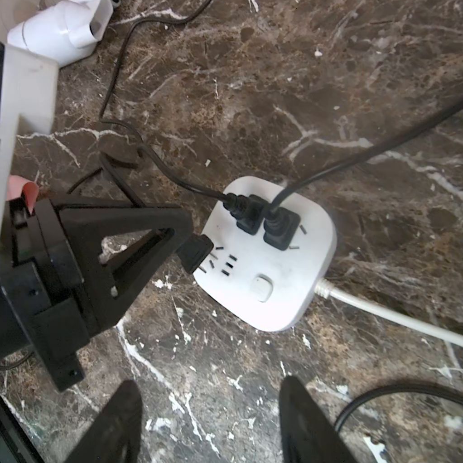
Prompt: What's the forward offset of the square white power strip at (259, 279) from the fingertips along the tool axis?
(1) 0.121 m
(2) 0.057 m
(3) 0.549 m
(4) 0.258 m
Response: (1)

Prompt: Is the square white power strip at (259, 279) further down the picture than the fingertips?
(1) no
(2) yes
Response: (1)

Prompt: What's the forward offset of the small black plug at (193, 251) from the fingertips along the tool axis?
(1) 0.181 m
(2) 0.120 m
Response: (2)

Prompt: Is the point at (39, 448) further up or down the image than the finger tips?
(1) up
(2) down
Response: (2)

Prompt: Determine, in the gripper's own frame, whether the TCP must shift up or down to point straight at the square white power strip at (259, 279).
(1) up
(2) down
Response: (2)

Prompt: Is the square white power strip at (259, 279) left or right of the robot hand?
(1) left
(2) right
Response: (2)

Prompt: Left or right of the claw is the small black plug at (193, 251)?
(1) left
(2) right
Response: (1)

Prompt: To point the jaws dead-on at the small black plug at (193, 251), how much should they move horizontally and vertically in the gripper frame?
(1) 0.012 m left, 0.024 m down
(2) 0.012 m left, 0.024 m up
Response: (1)

